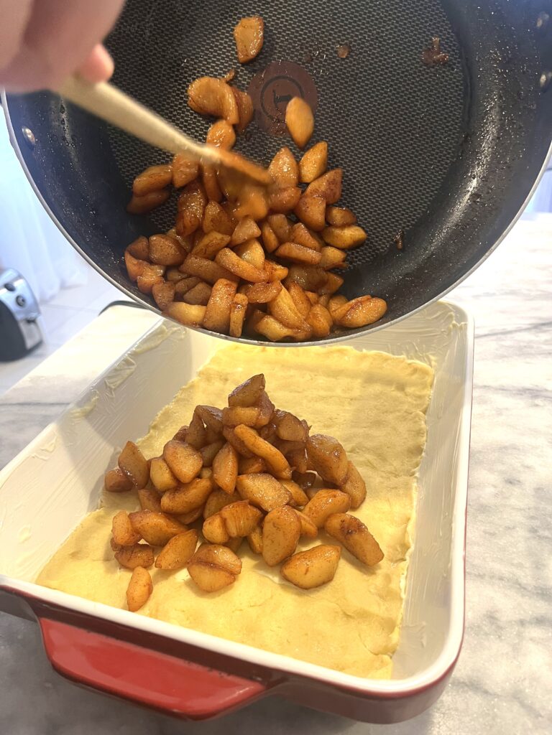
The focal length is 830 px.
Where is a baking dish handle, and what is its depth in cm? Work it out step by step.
Position in the image: (143, 674)
Opposite edges: (46, 643), (255, 698)
Size in the image = sqrt((255 - 46)^2 + (698 - 643)^2) = 216 px
Actual size: about 13.4 cm
Depth = focal length * actual size / size in the image = 830 * 13.4 / 216 = 51.5 cm
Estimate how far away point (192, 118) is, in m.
0.627
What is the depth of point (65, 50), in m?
0.437
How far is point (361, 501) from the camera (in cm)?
70.6
